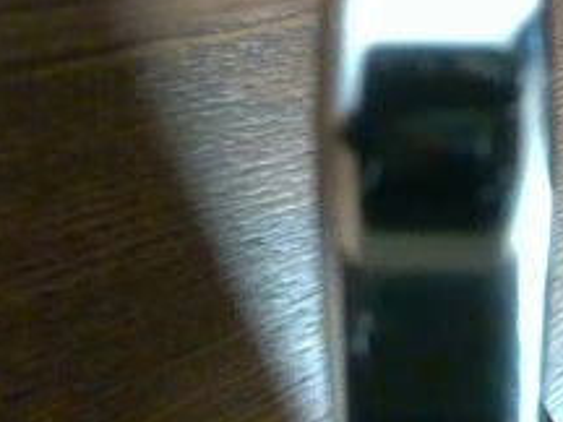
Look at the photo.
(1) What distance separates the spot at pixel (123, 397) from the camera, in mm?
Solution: About 117 mm.
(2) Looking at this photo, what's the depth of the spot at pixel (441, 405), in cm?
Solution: About 6.4 cm.
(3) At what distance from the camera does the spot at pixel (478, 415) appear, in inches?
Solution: About 2.5 in.
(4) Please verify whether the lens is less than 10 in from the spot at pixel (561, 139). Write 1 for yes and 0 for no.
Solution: 1
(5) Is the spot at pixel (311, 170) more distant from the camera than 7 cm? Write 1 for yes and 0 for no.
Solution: 1
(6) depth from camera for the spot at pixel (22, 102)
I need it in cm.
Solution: About 10.6 cm.
